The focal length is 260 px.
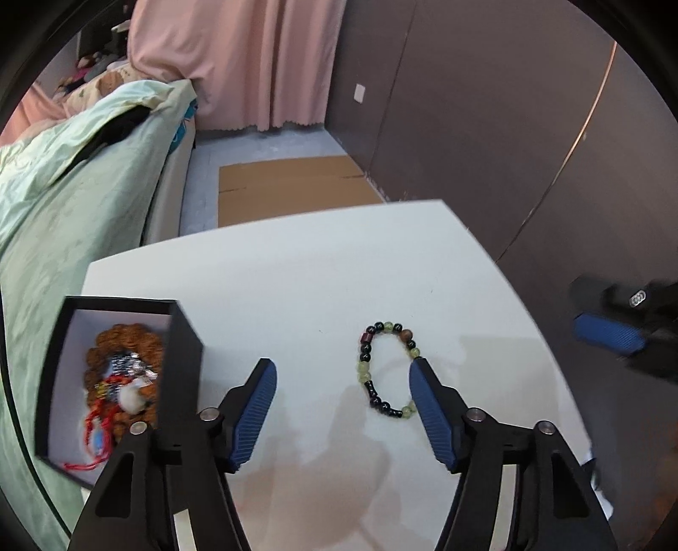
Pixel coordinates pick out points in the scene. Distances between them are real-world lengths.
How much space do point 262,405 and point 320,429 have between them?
2.81 inches

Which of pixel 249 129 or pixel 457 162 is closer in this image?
pixel 457 162

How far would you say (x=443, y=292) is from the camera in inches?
9.00

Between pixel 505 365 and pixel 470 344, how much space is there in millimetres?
41

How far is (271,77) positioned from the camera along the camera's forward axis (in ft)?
3.274

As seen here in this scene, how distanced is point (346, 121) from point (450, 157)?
31.05 inches

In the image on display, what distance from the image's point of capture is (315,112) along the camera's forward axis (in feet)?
4.304

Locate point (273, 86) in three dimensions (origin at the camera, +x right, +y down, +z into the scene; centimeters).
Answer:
(-37.2, -114.8, 106.4)

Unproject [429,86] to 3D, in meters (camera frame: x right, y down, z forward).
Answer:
(0.291, -0.685, 0.618)

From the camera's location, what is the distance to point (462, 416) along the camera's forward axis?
7.3 cm

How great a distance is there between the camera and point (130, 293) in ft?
0.577

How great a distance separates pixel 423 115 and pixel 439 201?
2.100 ft

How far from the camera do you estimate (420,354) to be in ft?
0.628

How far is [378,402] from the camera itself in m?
0.163

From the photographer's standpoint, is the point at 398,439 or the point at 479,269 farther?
the point at 479,269

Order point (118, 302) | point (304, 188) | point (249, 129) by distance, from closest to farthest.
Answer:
point (118, 302) → point (304, 188) → point (249, 129)

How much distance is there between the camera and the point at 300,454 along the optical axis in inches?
5.48

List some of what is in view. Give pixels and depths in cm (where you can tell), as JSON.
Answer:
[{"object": "white table", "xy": [296, 288], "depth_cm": 20.9}, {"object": "green cover", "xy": [63, 221]}, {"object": "open black box", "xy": [182, 364], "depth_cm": 12.4}, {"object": "dark wall", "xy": [487, 127], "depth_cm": 50.4}]
